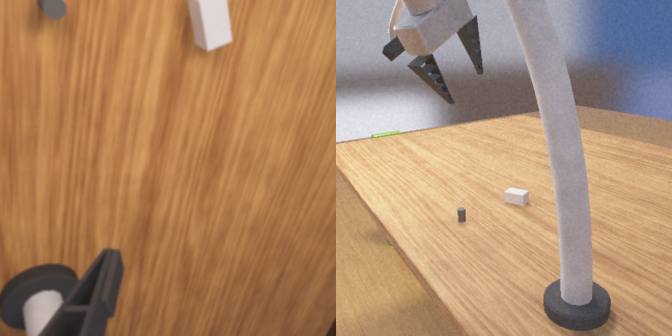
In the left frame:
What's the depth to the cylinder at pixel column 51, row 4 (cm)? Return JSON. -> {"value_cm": 28.9}
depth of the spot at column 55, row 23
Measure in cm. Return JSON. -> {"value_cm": 32.3}
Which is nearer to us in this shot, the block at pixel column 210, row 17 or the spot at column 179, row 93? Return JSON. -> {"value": "block at pixel column 210, row 17"}
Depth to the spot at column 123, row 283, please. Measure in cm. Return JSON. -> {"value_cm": 53.7}
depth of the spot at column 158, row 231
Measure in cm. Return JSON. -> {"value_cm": 51.2}
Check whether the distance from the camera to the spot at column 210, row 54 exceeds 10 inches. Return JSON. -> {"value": true}
